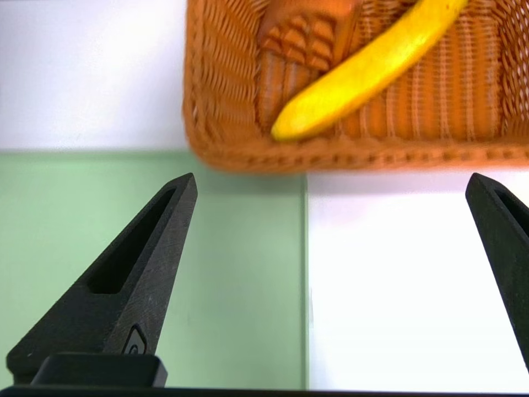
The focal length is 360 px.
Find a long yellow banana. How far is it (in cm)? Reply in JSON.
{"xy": [341, 91], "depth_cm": 30.0}
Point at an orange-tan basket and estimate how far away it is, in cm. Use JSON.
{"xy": [503, 101], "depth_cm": 31.3}
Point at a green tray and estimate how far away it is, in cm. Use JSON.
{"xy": [40, 207], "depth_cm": 34.1}
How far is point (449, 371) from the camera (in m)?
0.31
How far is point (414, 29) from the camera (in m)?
0.29
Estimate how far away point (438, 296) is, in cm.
31.4
